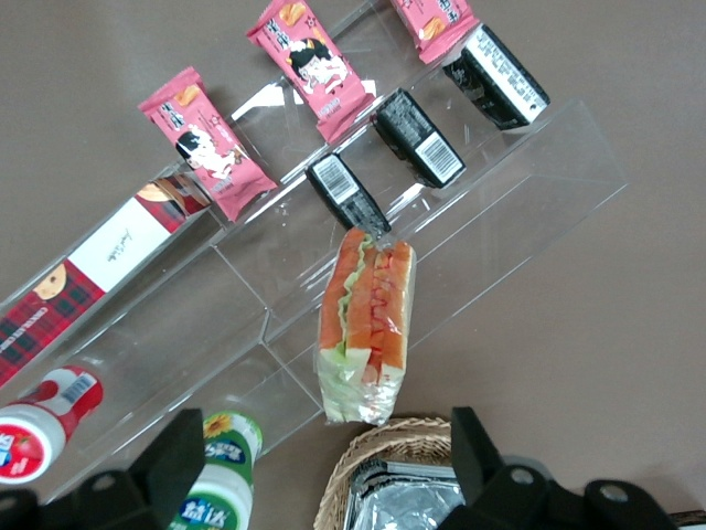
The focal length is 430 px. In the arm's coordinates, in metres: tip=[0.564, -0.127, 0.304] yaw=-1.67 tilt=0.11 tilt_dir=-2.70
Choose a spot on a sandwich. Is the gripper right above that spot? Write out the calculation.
Sandwich: pixel (367, 325)
Where the gripper would land: (332, 343)
Error right in the picture: about 0.019 m
Error up in the picture: about 0.006 m
Picture right, in the arm's axes = (cos(yaw), sin(yaw)) = (cos(-1.67), sin(-1.67)) = (-0.099, -0.995)
Picture up, in the arm's axes = (-sin(yaw), cos(yaw)) = (0.995, -0.099)
Move = error right * picture right + error up * picture up = 0.019 * (-0.099, -0.995) + 0.006 * (0.995, -0.099) = (0.004, -0.019) m
Goal = tip + move = (0.564, -0.127) + (0.004, -0.019) = (0.568, -0.146) m
Distance to move = sqrt(0.004^2 + (-0.019)^2) = 0.019 m
Lined up (within 0.02 m)? 0.019 < 0.02, so yes
